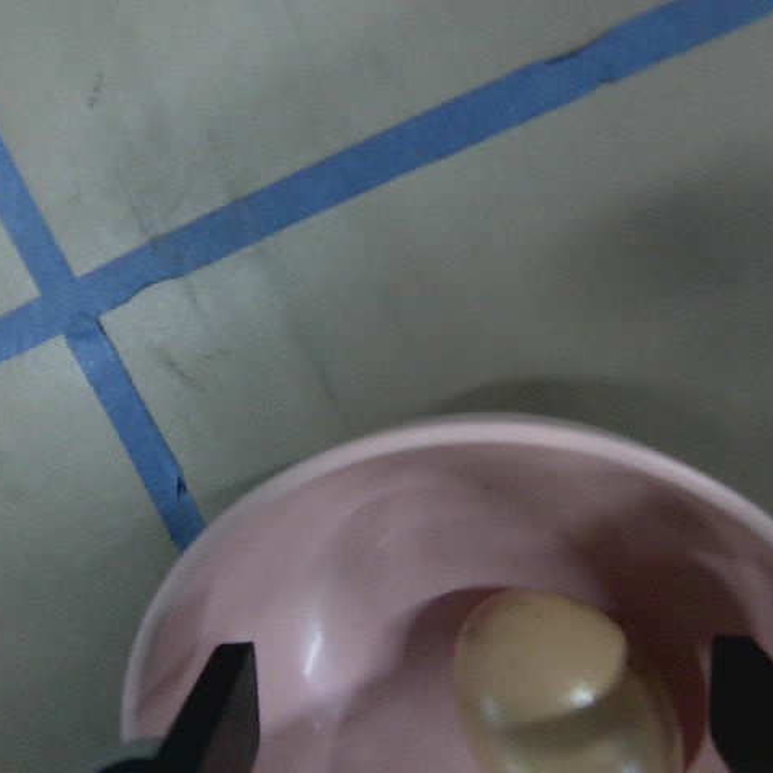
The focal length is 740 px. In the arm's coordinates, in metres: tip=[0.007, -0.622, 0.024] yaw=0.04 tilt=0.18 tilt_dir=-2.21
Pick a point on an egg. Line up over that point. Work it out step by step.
Egg: at (556, 693)
Spot straight below the gripper: (477, 656)
Error right in the picture ≈ 0.016 m
Error up in the picture ≈ -0.002 m
Picture right, in the arm's axes = (cos(yaw), sin(yaw)) = (cos(0.04), sin(0.04)) = (0.999, 0.040)
Picture up, in the arm's axes = (-sin(yaw), cos(yaw)) = (-0.040, 0.999)
Move = error right × picture right + error up × picture up = 0.016 × (0.999, 0.040) + (-0.002) × (-0.040, 0.999) = (0.016, -0.001) m
Target = tip + move = (0.007, -0.622) + (0.016, -0.001) = (0.023, -0.623) m
Distance to move = √(0.016² + (-0.001)²) = 0.016 m
Lined up before the move (within 0.02 m)? 0.016 < 0.02, so yes
